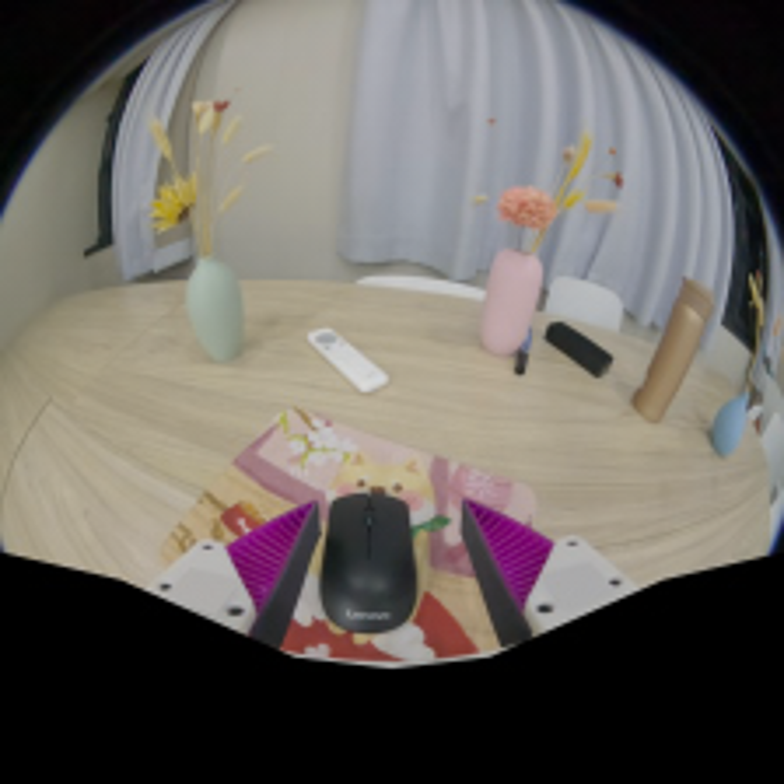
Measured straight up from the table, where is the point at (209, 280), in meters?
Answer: Its height is 0.118 meters.
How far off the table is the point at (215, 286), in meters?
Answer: Its height is 0.109 meters.
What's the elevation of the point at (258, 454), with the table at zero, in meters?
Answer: Its height is 0.000 meters.
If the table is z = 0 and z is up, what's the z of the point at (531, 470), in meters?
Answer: Its height is 0.000 meters.
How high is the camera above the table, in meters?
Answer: It's 0.214 meters up.
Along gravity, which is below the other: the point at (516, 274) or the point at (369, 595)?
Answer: It's the point at (369, 595).
